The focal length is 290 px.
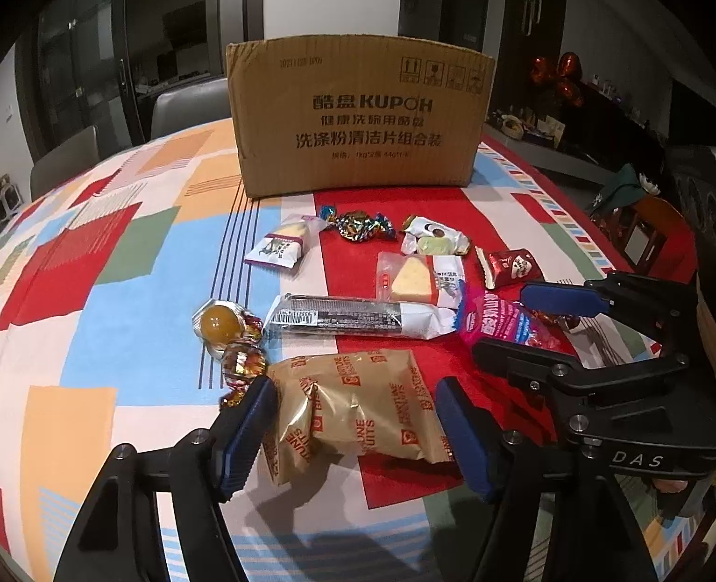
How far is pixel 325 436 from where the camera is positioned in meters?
0.098

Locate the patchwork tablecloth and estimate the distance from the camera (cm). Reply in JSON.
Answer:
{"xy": [124, 279], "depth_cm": 18.5}

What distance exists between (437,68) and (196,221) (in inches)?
10.16

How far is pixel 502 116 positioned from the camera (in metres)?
1.785

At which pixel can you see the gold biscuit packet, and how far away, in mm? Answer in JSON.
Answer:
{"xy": [358, 411], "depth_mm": 102}

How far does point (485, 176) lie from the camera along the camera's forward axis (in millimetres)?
325

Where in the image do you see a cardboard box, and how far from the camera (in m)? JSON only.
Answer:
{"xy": [358, 119], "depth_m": 0.215}

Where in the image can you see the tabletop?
[102, 315]

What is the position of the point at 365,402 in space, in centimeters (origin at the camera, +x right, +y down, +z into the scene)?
(0.3, 4.3, 10.5)

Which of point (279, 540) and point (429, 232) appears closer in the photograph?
point (279, 540)

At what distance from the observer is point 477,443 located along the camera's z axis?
0.225 feet

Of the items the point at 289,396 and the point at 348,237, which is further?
the point at 348,237

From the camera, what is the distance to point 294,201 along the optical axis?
0.837ft

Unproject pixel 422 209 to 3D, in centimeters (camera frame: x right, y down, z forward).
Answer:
(5.9, -7.5, 25.4)

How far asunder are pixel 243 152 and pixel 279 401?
0.689ft

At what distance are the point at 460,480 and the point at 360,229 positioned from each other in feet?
0.578

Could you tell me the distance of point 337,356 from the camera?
0.410ft

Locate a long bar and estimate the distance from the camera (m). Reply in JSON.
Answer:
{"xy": [353, 316], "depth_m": 0.151}

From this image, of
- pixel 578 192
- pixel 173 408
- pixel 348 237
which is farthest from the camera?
pixel 578 192

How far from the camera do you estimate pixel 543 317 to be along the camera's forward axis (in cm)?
16.9

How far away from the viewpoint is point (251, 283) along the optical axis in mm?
185
